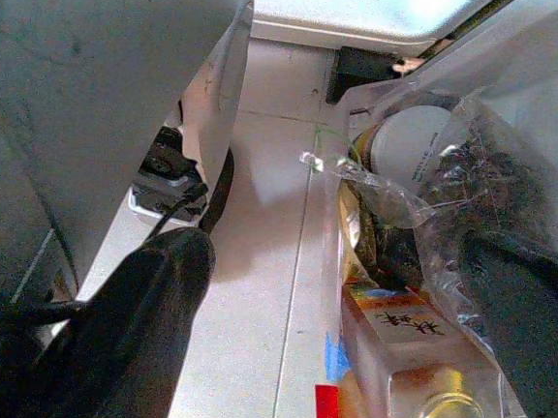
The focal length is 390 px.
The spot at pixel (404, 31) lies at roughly 466 mm from the camera.
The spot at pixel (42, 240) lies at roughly 92 mm from the camera.
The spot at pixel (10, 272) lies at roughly 82 mm from the camera.
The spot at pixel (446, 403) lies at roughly 217 mm from the camera.
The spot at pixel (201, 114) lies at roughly 298 mm from the camera.
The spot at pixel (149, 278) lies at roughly 70 mm from the camera.
